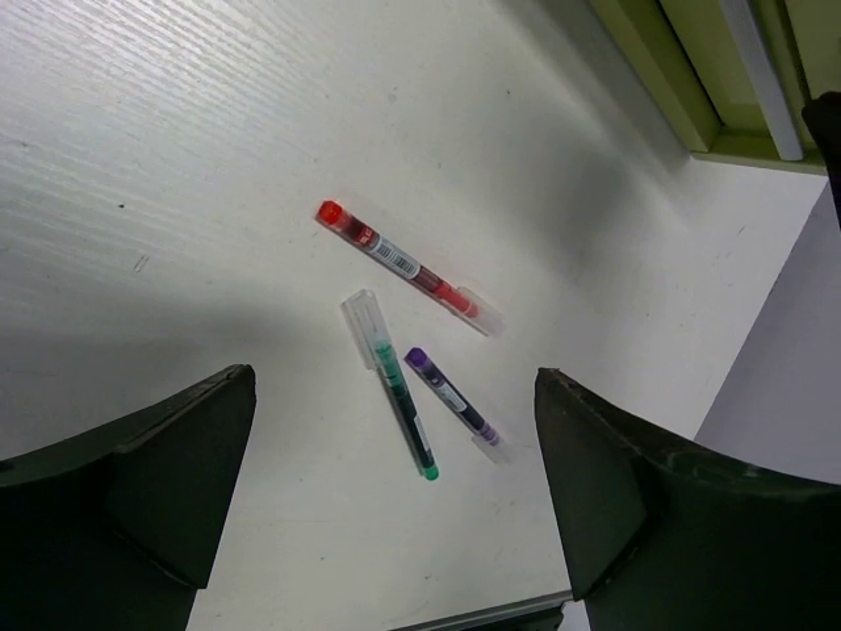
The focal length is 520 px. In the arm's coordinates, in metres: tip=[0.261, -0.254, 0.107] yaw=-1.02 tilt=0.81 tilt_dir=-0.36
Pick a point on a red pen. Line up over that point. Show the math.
Red pen: at (408, 267)
Going straight down, the gripper lands at: (258, 290)
Gap right in the image ≈ 0.069 m
Gap up in the image ≈ -0.002 m
Image right, in the arm's axes = (cos(yaw), sin(yaw)) = (cos(-1.02), sin(-1.02)) = (0.523, -0.852)
Image up, in the arm's axes = (-sin(yaw), cos(yaw)) = (0.852, 0.523)
Move = gap right × image right + gap up × image up = 0.069 × (0.523, -0.852) + (-0.002) × (0.852, 0.523) = (0.034, -0.060) m
Goal = tip + move = (0.261, -0.254) + (0.034, -0.060) = (0.295, -0.314) m
Length of the move = √(0.034² + (-0.060)²) = 0.069 m
Lined up before the move (within 0.02 m)? 0.069 ≥ 0.02, so no
